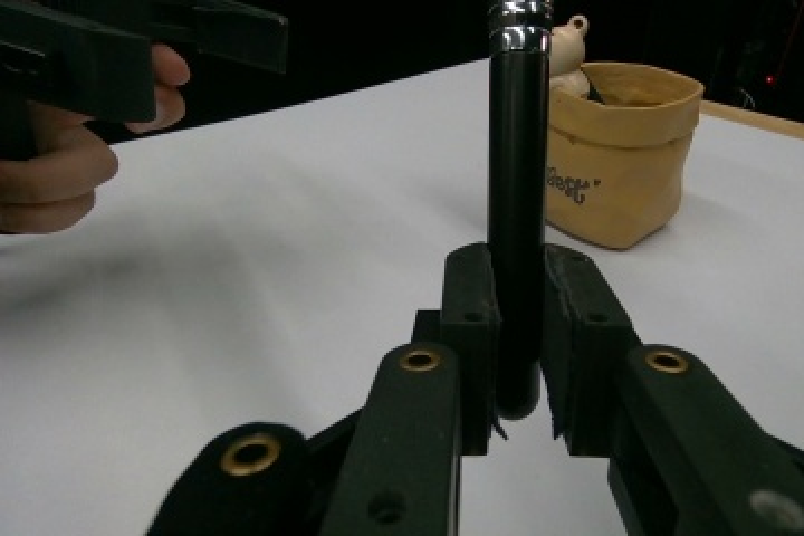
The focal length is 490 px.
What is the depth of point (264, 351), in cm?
20.6
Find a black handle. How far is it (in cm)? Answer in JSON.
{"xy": [514, 202], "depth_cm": 8.5}
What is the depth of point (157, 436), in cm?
17.3
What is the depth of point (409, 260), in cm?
25.6
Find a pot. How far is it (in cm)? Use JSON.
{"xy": [613, 150], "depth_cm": 22.6}
